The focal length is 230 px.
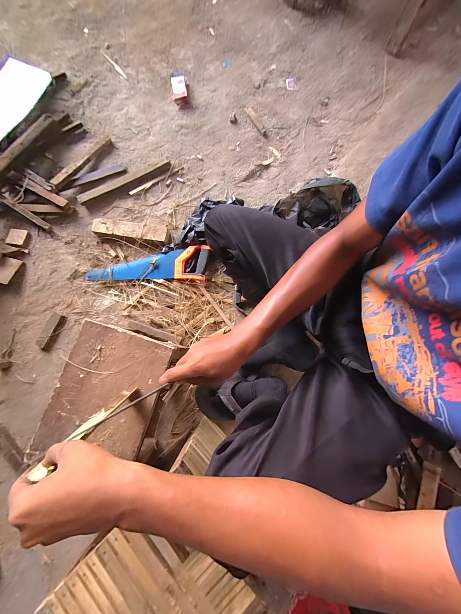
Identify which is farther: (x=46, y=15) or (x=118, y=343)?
(x=46, y=15)

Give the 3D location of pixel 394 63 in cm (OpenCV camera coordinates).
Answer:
(67.6, -100.6, 96.2)

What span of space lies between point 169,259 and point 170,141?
1.613 ft

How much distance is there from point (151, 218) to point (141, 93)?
0.54 meters

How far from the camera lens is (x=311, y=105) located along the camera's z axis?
0.94 metres

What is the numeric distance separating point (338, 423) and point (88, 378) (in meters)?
0.51

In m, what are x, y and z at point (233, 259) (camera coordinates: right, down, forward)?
(0.008, -0.119, 0.588)

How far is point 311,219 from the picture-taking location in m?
0.80

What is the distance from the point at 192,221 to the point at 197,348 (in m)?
0.56

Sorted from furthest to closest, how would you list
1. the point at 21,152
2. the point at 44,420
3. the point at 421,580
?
the point at 21,152 → the point at 44,420 → the point at 421,580

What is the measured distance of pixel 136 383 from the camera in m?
0.52

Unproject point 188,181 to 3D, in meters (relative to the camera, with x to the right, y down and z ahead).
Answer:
(-0.159, -0.474, 0.880)

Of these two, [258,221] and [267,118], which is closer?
[258,221]

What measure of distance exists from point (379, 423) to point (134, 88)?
4.443 ft

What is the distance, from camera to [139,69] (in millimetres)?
938

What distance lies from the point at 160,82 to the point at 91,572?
4.804 feet

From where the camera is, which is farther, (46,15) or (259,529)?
(46,15)

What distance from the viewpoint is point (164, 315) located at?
0.75 meters

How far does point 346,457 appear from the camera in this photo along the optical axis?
12.61 inches

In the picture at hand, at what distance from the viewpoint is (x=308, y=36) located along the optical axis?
0.99m

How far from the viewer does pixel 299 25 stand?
0.99m

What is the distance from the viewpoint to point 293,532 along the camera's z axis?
212 mm

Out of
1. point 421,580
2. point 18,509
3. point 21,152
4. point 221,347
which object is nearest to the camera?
point 421,580
